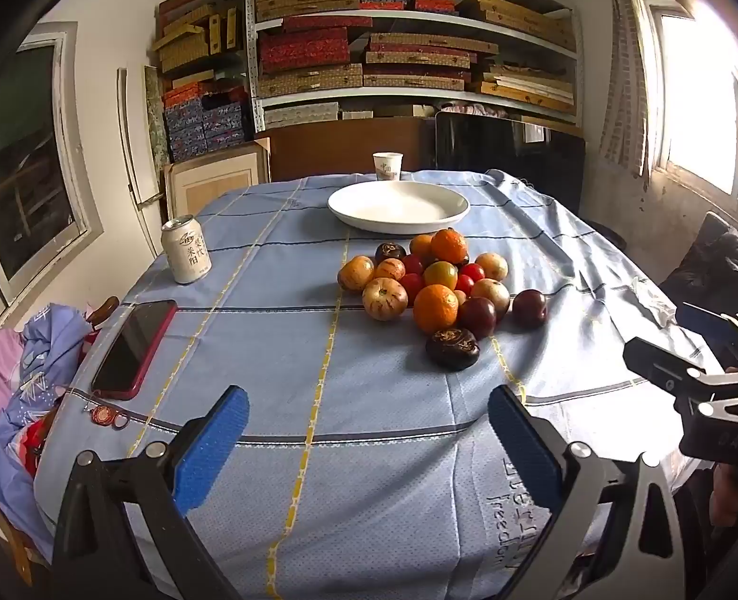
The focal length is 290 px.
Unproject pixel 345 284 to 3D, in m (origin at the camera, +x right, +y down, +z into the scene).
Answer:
(-0.026, -0.017, 0.325)

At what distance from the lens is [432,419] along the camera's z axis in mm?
192

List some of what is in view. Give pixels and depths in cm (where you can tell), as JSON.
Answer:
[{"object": "paper cup", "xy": [387, 166], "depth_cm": 65.8}, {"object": "blue checked cloth", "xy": [287, 365], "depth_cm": 25.3}, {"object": "white plate", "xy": [353, 213]}, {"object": "white can", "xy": [186, 251], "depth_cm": 35.1}, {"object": "phone", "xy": [133, 348], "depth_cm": 25.9}, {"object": "fruits", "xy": [439, 289], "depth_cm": 26.5}]

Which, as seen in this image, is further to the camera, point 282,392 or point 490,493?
point 282,392

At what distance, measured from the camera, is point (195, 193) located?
4.370 ft

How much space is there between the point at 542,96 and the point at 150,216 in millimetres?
2345

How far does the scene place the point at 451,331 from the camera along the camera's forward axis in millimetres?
253

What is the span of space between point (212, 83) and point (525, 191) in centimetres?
186.3

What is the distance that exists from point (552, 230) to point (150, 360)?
2.246ft

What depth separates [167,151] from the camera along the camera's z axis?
1296mm

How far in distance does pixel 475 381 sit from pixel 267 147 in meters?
1.505

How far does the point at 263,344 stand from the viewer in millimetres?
277

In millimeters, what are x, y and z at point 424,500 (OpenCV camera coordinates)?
(33, 116, 139)

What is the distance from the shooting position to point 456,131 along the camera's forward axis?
1.251m

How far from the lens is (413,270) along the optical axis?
1.129ft

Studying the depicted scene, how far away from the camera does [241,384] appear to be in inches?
9.25

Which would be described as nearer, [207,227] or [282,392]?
[282,392]

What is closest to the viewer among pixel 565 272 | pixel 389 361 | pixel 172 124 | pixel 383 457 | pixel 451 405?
pixel 383 457
